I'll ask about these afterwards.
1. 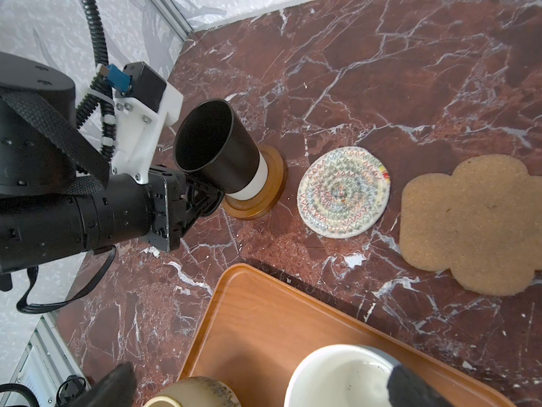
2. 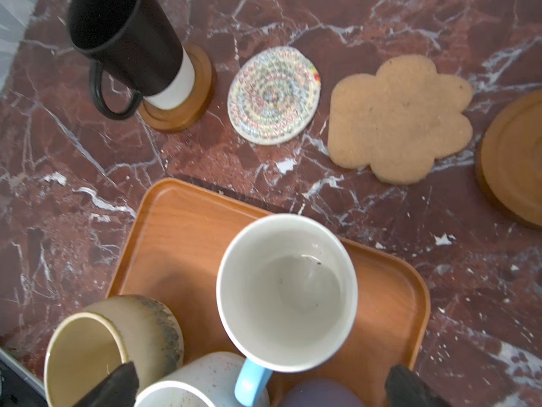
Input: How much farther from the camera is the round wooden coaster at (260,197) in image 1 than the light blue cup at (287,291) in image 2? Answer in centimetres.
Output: 10.7
